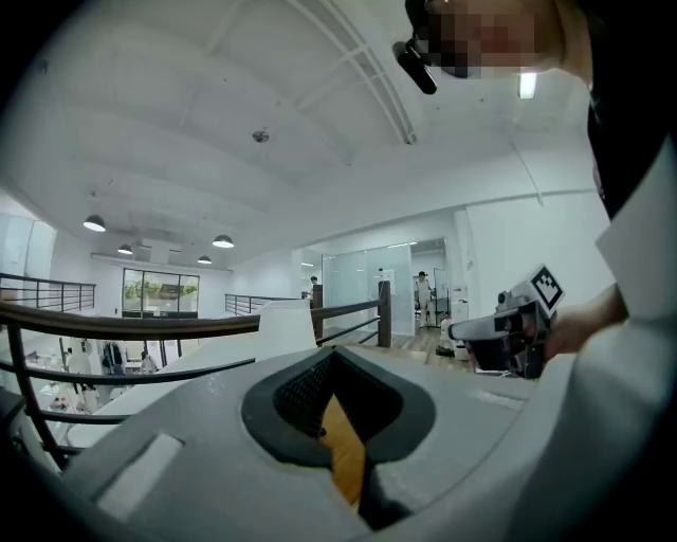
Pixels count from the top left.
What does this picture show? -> A fisheye view from a gripper in a bright white indoor space with railings, hanging lamps and a glass partition, while a person at the right with a blurred face holds a device bearing a black-and-white square marker.
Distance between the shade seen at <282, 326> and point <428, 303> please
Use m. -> 5.16 metres
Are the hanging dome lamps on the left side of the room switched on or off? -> The hanging dome lamps appear to be switched on.
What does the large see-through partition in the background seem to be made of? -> It seems to be made of glass.
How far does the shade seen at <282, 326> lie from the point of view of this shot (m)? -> 0.32 metres
